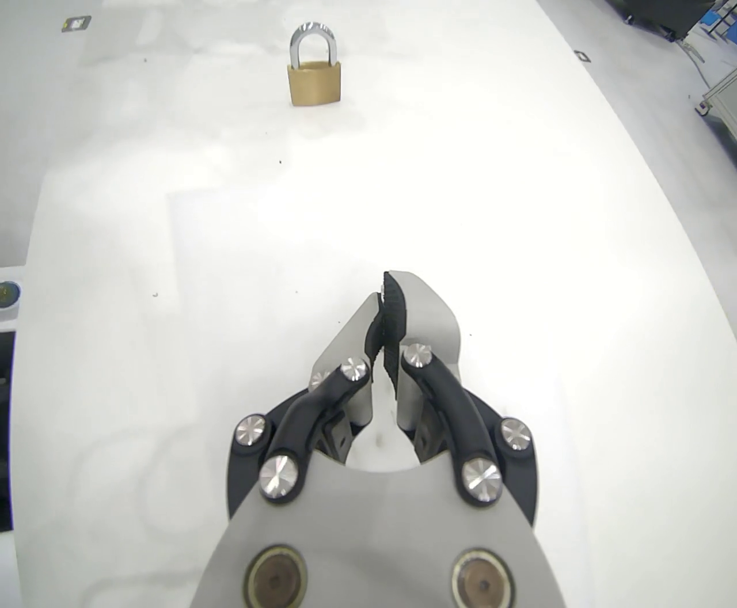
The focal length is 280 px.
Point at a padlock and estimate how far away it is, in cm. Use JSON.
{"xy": [314, 79], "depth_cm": 23.2}
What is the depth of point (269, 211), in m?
0.21
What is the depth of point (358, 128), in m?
0.25
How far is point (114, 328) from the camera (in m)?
0.17
